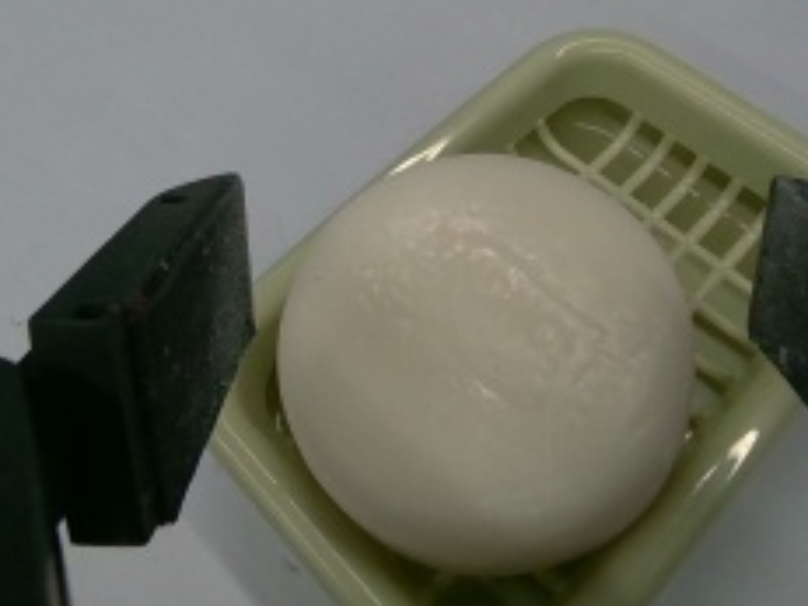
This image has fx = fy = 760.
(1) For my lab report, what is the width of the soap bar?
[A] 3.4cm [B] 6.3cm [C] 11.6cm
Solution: B
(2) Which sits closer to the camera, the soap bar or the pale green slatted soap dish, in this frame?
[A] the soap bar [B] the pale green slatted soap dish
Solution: A
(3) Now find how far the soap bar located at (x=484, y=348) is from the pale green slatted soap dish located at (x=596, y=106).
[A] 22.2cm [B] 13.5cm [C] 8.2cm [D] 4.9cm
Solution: C
